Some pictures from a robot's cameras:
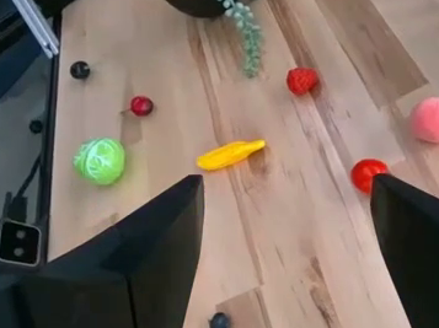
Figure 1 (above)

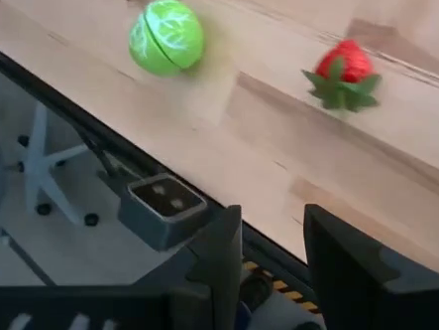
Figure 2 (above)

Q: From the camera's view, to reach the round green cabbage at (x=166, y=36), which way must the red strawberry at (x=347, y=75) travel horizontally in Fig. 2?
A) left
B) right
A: A) left
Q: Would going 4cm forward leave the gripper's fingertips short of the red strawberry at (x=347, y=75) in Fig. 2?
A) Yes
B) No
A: A) Yes
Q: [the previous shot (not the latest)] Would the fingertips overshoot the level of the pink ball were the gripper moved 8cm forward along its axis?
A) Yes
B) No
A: B) No
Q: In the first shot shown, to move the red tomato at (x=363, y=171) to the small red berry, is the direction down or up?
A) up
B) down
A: A) up
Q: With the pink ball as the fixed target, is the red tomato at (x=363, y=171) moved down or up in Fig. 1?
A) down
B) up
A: B) up
